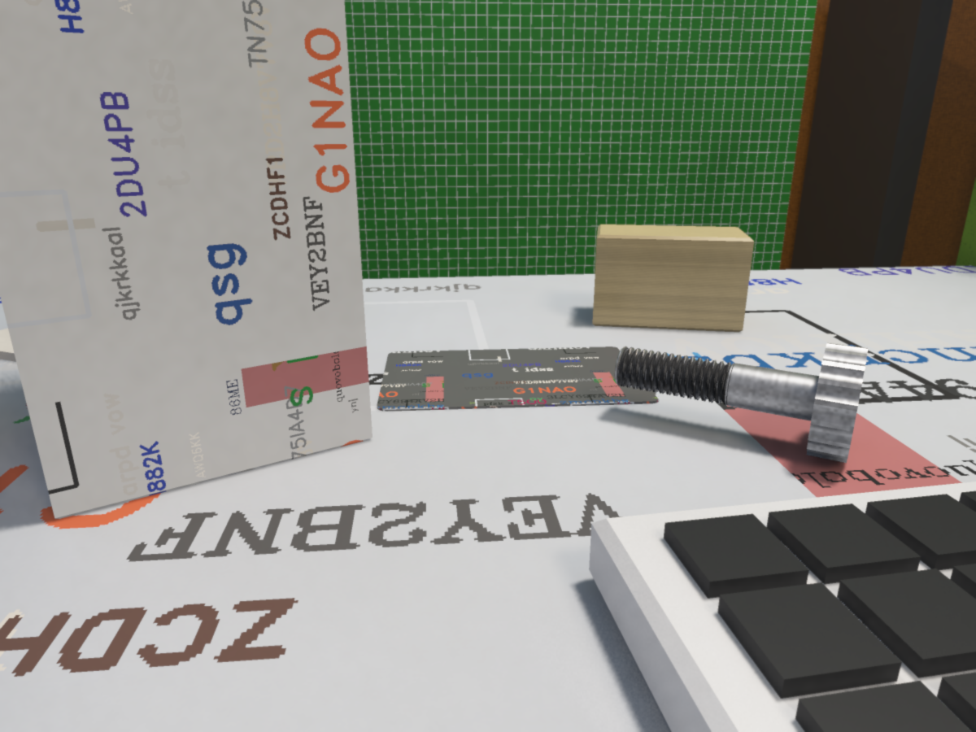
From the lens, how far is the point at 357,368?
176 millimetres

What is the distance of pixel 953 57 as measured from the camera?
8.000 feet

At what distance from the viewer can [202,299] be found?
0.494ft

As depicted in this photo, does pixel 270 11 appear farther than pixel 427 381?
No

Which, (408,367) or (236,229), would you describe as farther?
(408,367)

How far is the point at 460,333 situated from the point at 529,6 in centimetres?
40.9

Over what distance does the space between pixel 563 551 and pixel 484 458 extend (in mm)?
43

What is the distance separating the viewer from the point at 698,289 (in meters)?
0.27

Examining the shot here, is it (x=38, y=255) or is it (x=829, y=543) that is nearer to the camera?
(x=829, y=543)

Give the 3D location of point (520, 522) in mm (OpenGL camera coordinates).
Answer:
(7, -33, -146)

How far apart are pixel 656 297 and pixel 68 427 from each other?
0.21m

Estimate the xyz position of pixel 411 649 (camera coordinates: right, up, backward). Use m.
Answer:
(-0.012, -0.046, -0.111)

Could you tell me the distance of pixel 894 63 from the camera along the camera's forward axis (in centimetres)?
202.3

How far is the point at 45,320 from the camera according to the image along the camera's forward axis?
13.6 cm

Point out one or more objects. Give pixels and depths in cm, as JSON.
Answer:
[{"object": "block", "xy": [672, 277], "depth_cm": 27.4}, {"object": "card", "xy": [504, 379], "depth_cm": 22.6}]

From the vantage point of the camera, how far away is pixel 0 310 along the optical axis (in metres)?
0.31

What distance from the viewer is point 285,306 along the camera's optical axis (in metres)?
0.16

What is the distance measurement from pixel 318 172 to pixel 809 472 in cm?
13.7
